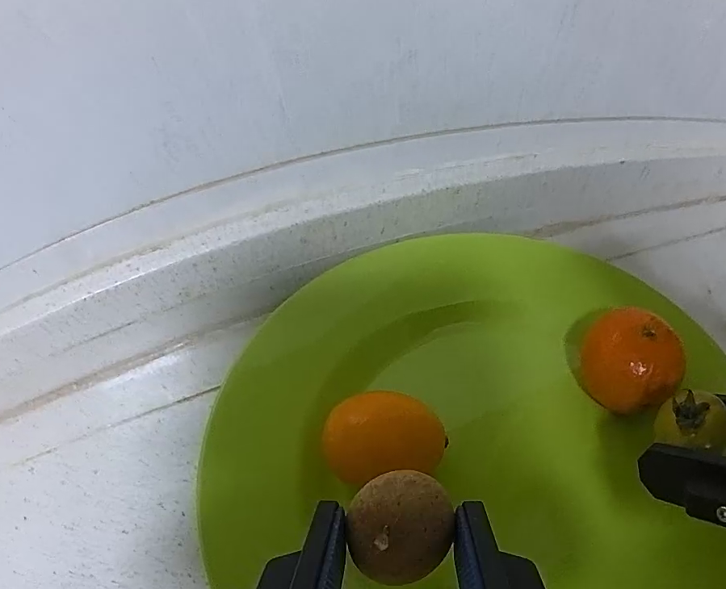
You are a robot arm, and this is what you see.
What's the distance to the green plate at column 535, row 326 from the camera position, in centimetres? Around 20.1 centimetres
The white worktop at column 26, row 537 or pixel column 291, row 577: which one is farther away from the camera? The white worktop at column 26, row 537
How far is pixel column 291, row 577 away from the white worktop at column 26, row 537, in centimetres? Around 14.3 centimetres
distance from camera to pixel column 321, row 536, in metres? Around 0.090 metres
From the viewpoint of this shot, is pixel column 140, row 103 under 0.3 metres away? Yes
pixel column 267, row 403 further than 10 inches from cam No
